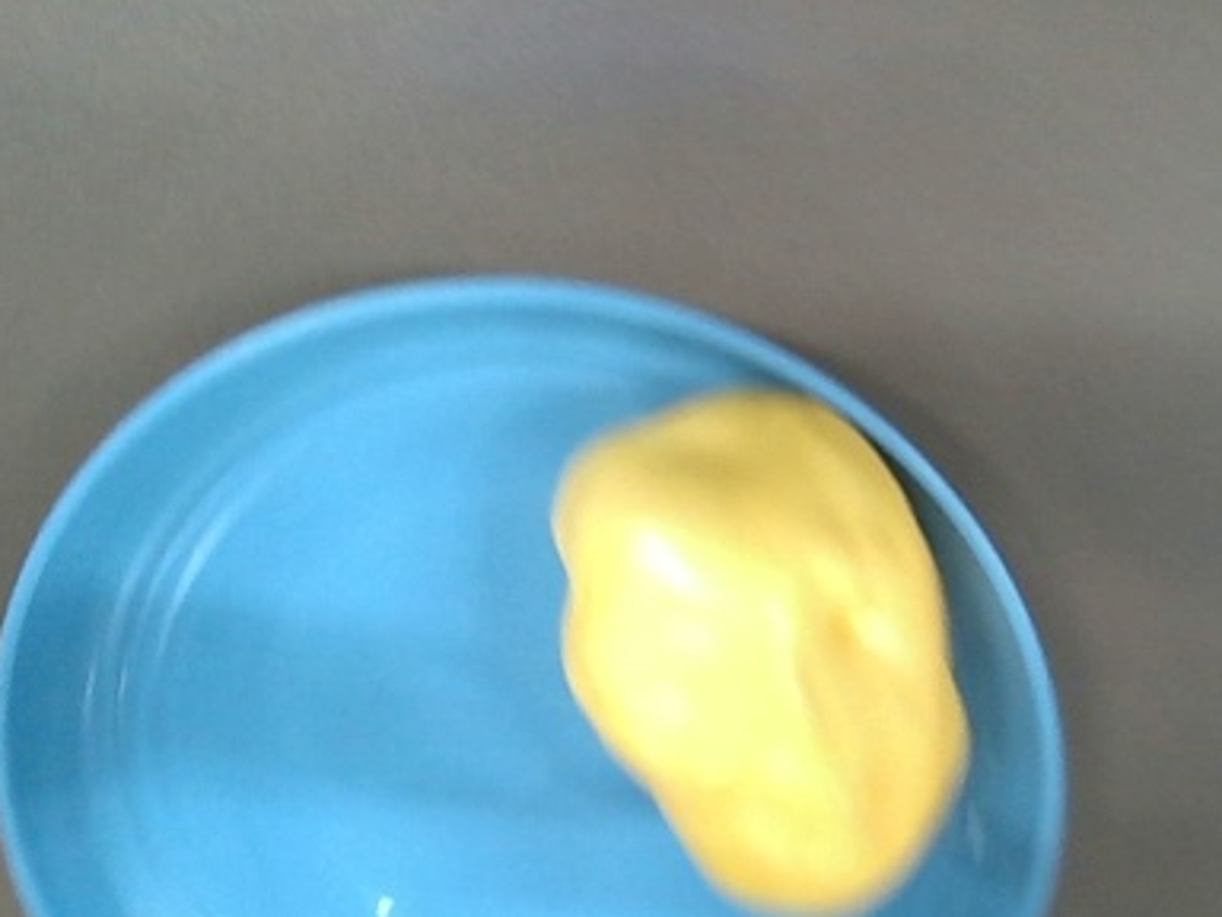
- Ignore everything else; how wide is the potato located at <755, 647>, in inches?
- 2.4 inches.
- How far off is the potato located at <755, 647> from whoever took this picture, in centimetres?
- 18.2 centimetres.
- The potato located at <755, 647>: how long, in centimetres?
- 9.1 centimetres.
